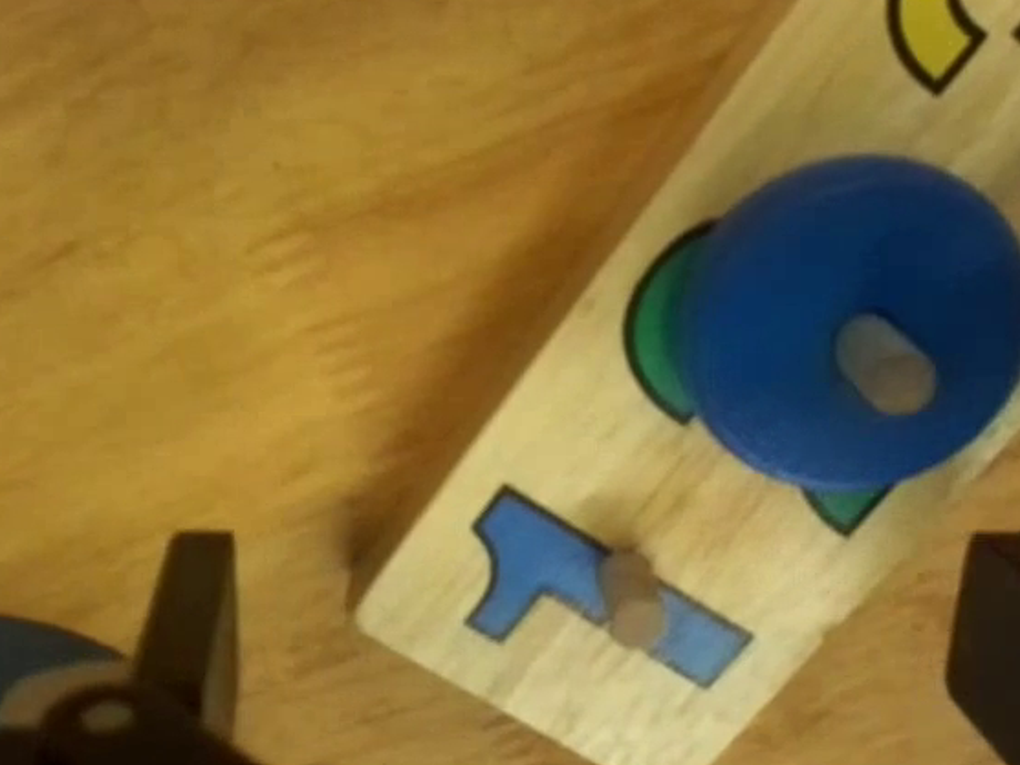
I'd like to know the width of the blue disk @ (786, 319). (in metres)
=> 0.037 meters
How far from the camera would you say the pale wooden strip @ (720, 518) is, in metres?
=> 0.169 meters
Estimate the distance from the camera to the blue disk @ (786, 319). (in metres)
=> 0.143 meters
